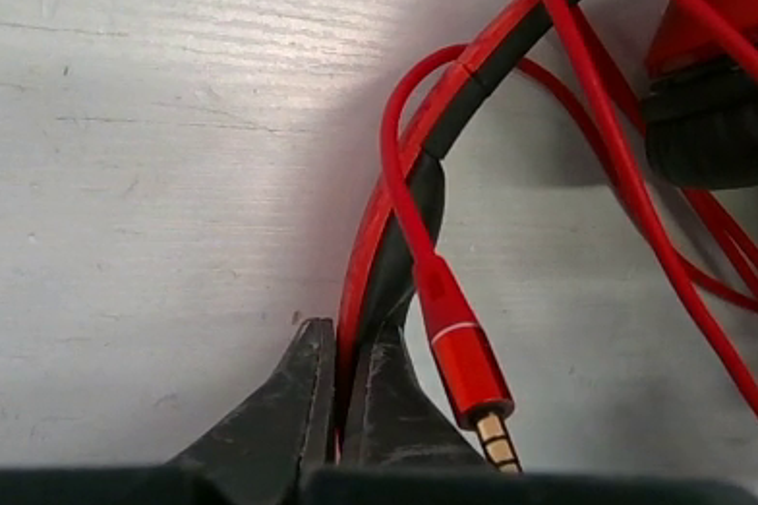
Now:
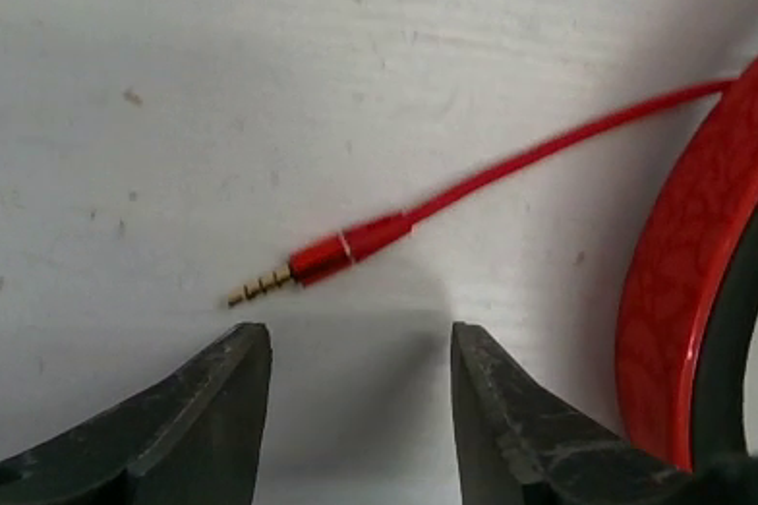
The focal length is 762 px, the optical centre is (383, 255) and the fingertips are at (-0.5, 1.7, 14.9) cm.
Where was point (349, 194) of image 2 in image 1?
[42, 280]
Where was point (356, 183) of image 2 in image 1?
[49, 269]
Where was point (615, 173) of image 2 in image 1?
[319, 231]
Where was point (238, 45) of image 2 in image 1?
out of view
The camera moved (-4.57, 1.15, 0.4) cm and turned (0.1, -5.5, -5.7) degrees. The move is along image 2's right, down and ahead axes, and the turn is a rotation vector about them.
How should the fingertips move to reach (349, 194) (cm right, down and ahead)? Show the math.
Same point in image 1: (42, 280)
Lens distortion: small
Without the rotation = (42, 280) rotated by (-0.1, 5.5, 5.7) degrees = (125, 251)
Parallax in x = 125 − 349 = -224 px
Pixels from centre = 125 − 383 = -258 px
Depth = (focal length × move right − pixels from centre × move ahead) / parallax = (762 × (-4.57) − (-258) × 0.4) / (-224) = (-3482.34 − (-103.2)) / (-224) = -3379.14 / (-224) = 15.1 cm
Right of the camera = (x − centre x) × depth / focal length = (349 − 383) × 15.1 / 762 = -0.7 cm
Down from the camera = (y − centre y) × depth / focal length = (194 − 255) × 15.1 / 762 = -1.2 cm
Offset = (right, down, depth) − fingertips = (-0.7, -1.2, 15.1) − (-0.5, 1.7, 14.9) = (-0.2, -2.9, 0.2) cm
Between the fingers? no
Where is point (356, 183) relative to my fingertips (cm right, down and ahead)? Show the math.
Same point in image 1: (49, 269)
Lens distortion: small
Without the rotation = (49, 269) rotated by (-0.1, 5.5, 5.7) degrees = (133, 241)
Parallax in x = 133 − 356 = -223 px
Pixels from centre = 133 − 383 = -250 px
Depth = (focal length × move right − pixels from centre × move ahead) / parallax = (762 × (-4.57) − (-250) × 0.4) / (-223) = (-3482.34 − (-100)) / (-223) = -3382.34 / (-223) = 15.2 cm
Right of the camera = (x − centre x) × depth / focal length = (356 − 383) × 15.2 / 762 = -0.5 cm
Down from the camera = (y − centre y) × depth / focal length = (183 − 255) × 15.2 / 762 = -1.4 cm
Offset = (right, down, depth) − fingertips = (-0.5, -1.4, 15.2) − (-0.5, 1.7, 14.9) = (0.0, -3.1, 0.3) cm
Between the fingers? no
